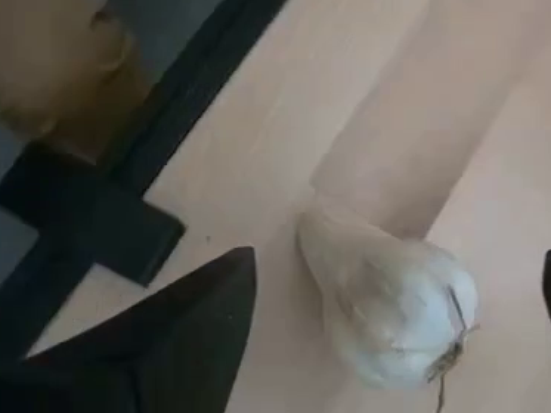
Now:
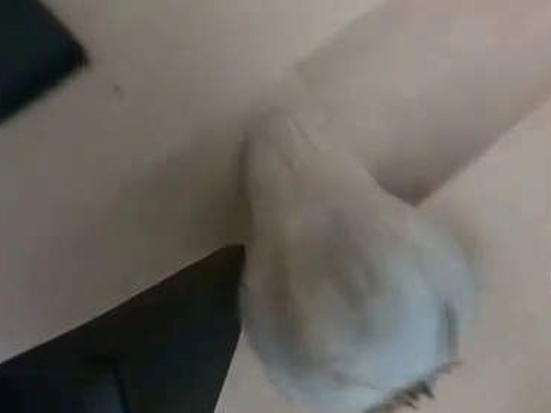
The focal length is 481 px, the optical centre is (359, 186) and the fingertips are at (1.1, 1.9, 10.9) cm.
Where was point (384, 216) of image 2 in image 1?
[393, 248]
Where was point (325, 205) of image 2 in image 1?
[356, 257]
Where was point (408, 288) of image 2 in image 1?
[420, 284]
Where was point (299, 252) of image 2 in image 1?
[350, 290]
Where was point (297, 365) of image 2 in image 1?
[369, 353]
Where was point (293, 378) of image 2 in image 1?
[369, 362]
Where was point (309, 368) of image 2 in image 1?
[377, 352]
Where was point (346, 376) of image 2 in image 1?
[403, 349]
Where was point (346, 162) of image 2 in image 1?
[360, 226]
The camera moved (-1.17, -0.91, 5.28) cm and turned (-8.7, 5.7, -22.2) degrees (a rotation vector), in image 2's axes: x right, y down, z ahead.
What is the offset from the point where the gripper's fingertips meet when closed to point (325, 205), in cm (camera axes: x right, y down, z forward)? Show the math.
In image 1: (356, 257)
Lens distortion: small
Without the rotation = (356, 257) rotated by (8.7, -5.7, 22.2) degrees = (297, 170)
Disparity in y = 170 − 205 = -35 px
Pixels from centre = 170 − 186 = -16 px
Depth = (focal length × move down − pixels from centre × move ahead) ÷ disparity = (481 × (-0.91) − (-16) × 5.28) ÷ (-35) = (-437.71 − (-84.48)) ÷ (-35) = -353.23 ÷ (-35) = 10.1 cm
Right of the camera = (x − centre x) × depth ÷ focal length = (325 − 359) × 10.1 ÷ 481 = -0.7 cm
Down from the camera = (y − centre y) × depth ÷ focal length = (205 − 186) × 10.1 ÷ 481 = 0.4 cm
Offset = (right, down, depth) − fingertips = (-0.7, 0.4, 10.1) − (1.1, 1.9, 10.9) = (-1.8, -1.5, -0.8) cm
If I closed now, would that point be between the fingertips? maybe
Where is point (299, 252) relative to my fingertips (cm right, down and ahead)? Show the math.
In image 1: (350, 290)
Lens distortion: small
Without the rotation = (350, 290) rotated by (8.7, -5.7, 22.2) degrees = (279, 198)
Disparity in y = 198 − 252 = -54 px
Pixels from centre = 198 − 186 = 12 px
Depth = (focal length × move down − pixels from centre × move ahead) ÷ disparity = (481 × (-0.91) − 12 × 5.28) ÷ (-54) = (-437.71 − 63.36) ÷ (-54) = -501.07 ÷ (-54) = 9.3 cm
Right of the camera = (x − centre x) × depth ÷ focal length = (299 − 359) × 9.3 ÷ 481 = -1.2 cm
Down from the camera = (y − centre y) × depth ÷ focal length = (252 − 186) × 9.3 ÷ 481 = 1.3 cm
Offset = (right, down, depth) − fingertips = (-1.2, 1.3, 9.3) − (1.1, 1.9, 10.9) = (-2.3, -0.6, -1.6) cm
If I closed now, would that point be between the fingertips? maybe
